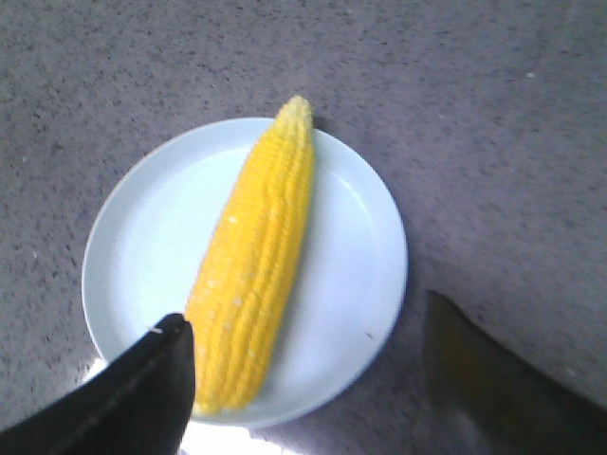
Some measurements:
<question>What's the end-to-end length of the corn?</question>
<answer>7.1 inches</answer>
